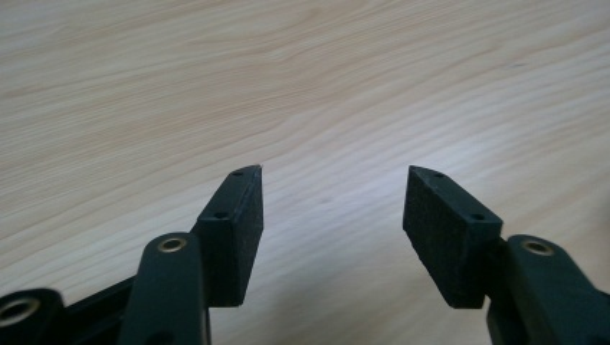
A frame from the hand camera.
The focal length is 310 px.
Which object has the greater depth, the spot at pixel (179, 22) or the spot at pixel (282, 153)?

the spot at pixel (179, 22)

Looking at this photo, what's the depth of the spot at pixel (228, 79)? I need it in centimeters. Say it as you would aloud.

twenty centimetres

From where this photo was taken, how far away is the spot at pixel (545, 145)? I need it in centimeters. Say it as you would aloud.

seventeen centimetres

